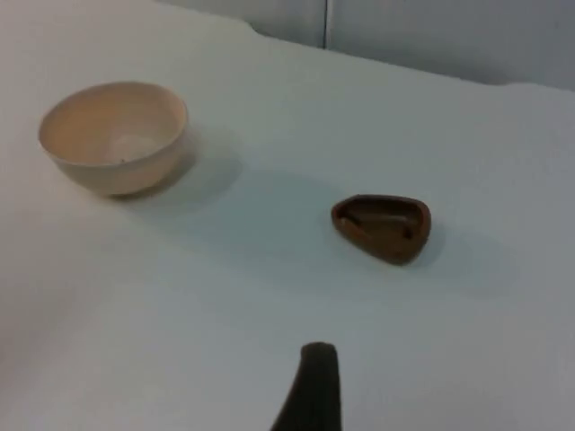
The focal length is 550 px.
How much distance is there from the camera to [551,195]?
22.64 inches

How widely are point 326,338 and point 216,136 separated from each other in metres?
0.31

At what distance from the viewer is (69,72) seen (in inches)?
29.79

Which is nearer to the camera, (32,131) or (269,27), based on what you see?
(32,131)

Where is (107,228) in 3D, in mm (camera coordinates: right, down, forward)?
(-178, -3, 546)

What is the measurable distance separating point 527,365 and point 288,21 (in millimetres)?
594

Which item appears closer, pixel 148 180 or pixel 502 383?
pixel 502 383

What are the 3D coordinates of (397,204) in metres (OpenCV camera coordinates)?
(0.105, -0.025, 0.516)

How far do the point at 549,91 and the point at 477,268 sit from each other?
1.119 feet

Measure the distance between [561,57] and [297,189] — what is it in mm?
379

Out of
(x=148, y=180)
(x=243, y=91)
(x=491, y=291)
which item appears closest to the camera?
(x=491, y=291)

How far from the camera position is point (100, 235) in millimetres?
539

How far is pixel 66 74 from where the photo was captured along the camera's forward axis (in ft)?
2.48

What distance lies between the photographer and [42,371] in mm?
435

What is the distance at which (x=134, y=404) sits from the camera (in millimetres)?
414

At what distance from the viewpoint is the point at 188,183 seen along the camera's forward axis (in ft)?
1.94

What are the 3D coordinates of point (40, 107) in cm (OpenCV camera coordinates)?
(-31.0, -15.7, 69.7)

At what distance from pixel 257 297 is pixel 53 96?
0.43 metres

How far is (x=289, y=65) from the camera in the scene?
0.77 metres

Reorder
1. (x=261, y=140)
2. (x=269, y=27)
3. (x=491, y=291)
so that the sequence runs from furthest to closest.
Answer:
(x=269, y=27) > (x=261, y=140) > (x=491, y=291)

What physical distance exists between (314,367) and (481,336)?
387 mm

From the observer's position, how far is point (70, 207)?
56.7cm

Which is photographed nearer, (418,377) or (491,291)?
(418,377)
